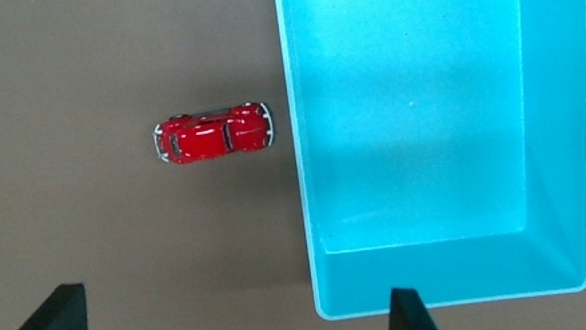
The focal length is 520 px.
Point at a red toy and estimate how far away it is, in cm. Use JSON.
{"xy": [214, 132], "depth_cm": 47.6}
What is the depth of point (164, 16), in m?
0.49
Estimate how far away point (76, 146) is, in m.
0.52
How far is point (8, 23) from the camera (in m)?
0.49
